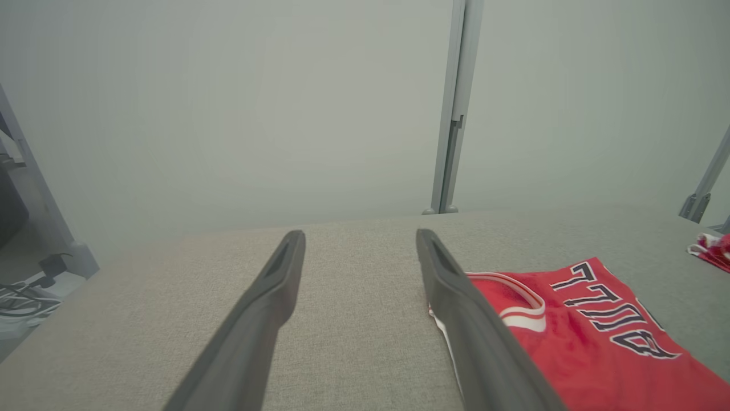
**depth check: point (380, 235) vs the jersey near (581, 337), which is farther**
point (380, 235)

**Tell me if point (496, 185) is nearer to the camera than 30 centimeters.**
No.

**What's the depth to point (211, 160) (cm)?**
62.6

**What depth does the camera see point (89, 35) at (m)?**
0.468

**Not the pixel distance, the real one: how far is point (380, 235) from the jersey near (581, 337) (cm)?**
26.9

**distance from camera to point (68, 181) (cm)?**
57.1

